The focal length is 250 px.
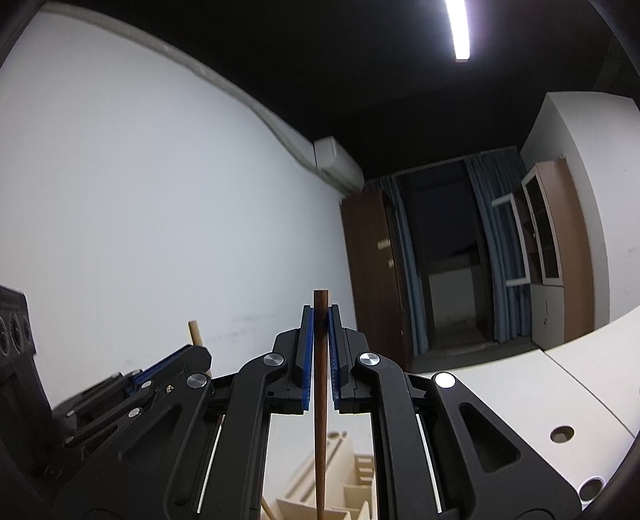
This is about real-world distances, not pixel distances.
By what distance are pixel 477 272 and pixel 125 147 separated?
3597 millimetres

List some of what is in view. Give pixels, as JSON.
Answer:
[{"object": "dark brown chopstick", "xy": [320, 400]}, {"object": "table", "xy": [520, 400]}]

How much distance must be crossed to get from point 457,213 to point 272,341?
282.2 cm

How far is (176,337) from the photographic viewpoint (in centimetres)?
78.7

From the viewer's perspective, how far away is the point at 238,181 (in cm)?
128.0

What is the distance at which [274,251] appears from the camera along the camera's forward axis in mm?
1459

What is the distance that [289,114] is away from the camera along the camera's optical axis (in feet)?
6.210

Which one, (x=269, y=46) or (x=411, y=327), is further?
(x=411, y=327)

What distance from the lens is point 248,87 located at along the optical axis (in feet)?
4.832

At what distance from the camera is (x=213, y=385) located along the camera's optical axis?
69mm

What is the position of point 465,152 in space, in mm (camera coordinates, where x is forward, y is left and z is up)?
(2617, -1911, 1344)

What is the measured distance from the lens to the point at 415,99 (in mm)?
1913

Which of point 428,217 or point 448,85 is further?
point 428,217

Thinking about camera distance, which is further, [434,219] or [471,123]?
[434,219]

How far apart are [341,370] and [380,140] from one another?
2.888m

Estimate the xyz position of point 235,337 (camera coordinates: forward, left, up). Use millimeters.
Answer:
(1052, 394, -386)

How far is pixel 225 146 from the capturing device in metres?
1.215

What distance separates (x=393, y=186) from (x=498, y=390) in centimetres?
301.5
